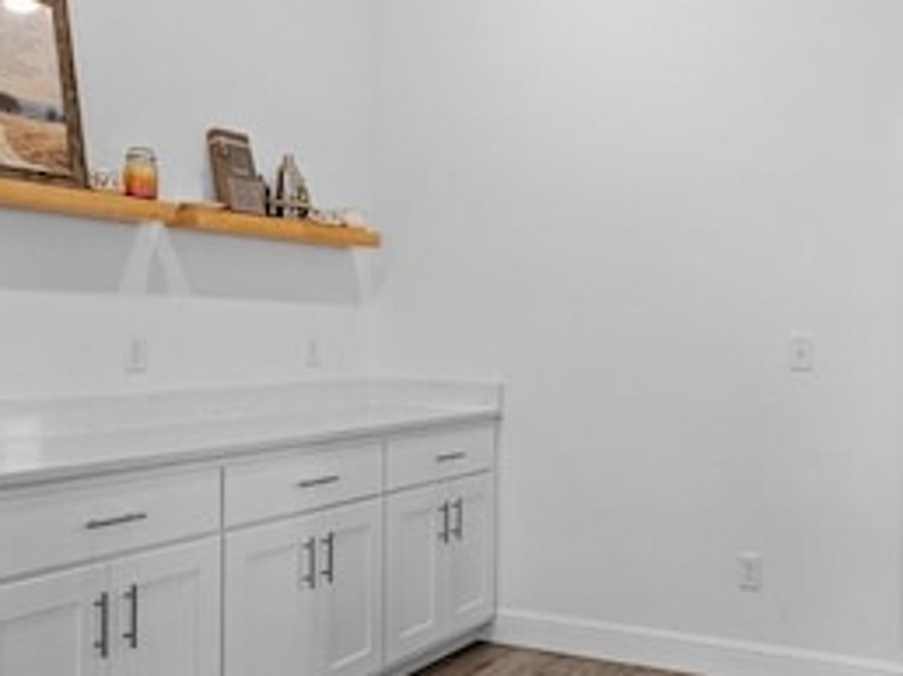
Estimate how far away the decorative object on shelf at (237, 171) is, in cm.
363.1
